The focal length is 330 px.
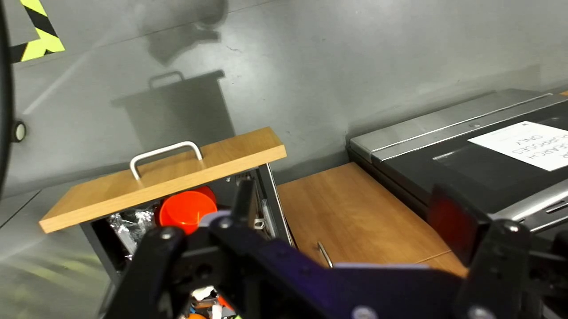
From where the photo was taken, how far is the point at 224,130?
1276 millimetres

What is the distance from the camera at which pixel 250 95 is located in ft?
4.118

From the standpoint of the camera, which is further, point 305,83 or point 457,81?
point 457,81

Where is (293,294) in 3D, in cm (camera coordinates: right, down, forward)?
(0.2, 3.3, 7.8)

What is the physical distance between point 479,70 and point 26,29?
5.675ft

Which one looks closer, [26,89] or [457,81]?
[26,89]

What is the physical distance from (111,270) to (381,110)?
1189 mm

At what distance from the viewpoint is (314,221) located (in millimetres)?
997

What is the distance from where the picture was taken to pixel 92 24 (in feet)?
3.531

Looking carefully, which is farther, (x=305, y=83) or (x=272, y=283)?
(x=305, y=83)

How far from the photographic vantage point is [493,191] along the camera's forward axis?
0.786 metres

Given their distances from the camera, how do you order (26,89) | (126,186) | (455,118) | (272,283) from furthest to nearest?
1. (455,118)
2. (26,89)
3. (126,186)
4. (272,283)

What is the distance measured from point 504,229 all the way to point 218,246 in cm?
10.0

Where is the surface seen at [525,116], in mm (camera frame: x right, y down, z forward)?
(840, -152, 1135)

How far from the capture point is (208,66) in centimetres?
118.8

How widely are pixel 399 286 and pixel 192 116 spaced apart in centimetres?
122.4

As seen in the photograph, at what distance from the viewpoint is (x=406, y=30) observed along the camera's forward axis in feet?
4.263

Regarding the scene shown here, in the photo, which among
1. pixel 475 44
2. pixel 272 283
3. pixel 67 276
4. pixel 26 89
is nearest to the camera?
pixel 272 283

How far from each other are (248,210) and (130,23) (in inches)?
46.98

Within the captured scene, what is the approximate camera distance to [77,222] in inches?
17.21

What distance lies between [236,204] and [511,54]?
1.727 metres

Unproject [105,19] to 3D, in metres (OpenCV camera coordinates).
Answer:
(-0.591, -0.466, 1.078)

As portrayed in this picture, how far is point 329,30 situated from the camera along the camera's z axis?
4.059 feet
